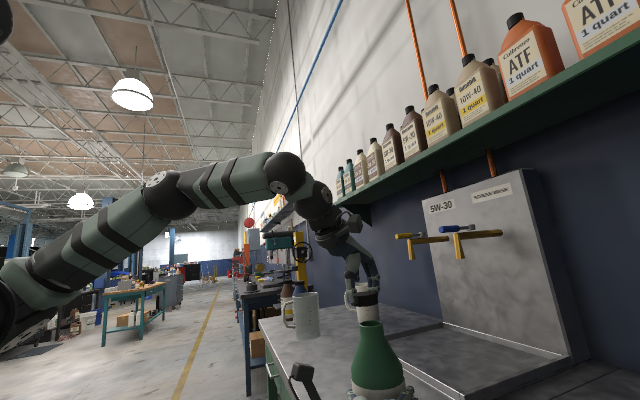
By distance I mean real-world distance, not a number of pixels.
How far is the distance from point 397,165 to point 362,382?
31.73 inches

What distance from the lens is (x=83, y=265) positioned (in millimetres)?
405

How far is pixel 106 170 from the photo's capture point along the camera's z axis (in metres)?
10.34

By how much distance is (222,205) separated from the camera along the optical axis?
0.43 m

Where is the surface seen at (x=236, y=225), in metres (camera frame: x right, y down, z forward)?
(-8.554, 2.612, 26.110)

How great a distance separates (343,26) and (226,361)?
3.86 m

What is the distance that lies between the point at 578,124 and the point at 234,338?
188.06 inches

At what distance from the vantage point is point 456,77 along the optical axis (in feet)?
3.24

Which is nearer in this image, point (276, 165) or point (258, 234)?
point (276, 165)

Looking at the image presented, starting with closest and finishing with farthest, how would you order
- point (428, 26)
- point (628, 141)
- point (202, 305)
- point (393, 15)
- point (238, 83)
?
point (628, 141), point (428, 26), point (393, 15), point (238, 83), point (202, 305)

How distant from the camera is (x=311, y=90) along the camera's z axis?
8.749 feet

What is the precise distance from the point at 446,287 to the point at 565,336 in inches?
14.04

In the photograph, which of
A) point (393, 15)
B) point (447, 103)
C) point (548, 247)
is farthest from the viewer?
point (393, 15)

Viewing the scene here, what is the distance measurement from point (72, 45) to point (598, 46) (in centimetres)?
701.1

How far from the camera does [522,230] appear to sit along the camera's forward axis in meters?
0.70

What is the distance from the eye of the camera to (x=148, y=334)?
5.00 m

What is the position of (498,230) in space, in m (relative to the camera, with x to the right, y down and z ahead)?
(0.527, 0.090, 0.752)

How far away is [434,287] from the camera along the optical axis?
1.12 m

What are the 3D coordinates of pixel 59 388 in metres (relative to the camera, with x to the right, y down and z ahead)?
(-2.988, 2.162, 2.923)

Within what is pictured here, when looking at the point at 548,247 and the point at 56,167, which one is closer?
the point at 548,247

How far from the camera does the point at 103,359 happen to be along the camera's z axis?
12.394ft

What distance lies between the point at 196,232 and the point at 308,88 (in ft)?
83.24

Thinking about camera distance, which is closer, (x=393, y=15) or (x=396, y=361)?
(x=396, y=361)
